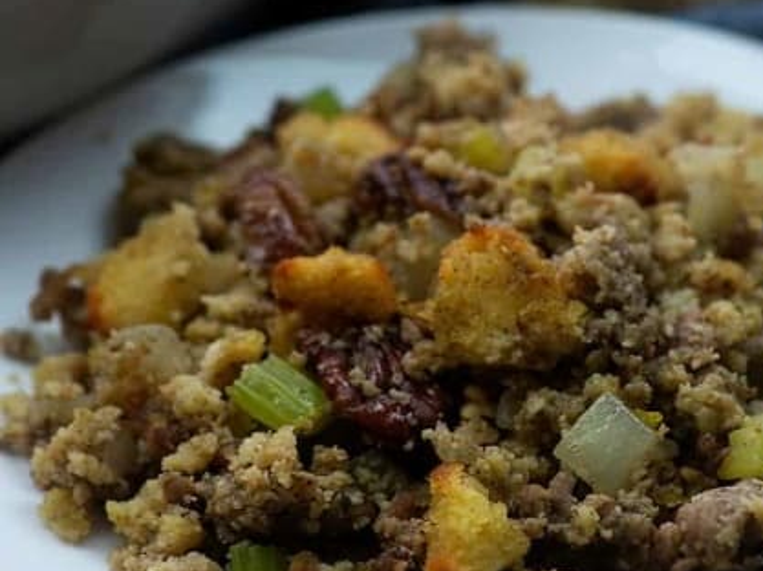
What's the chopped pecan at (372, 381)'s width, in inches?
0.6in

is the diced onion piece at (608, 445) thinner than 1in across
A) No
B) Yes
B) Yes

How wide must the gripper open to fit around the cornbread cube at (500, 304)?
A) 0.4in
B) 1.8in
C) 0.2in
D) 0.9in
D) 0.9in

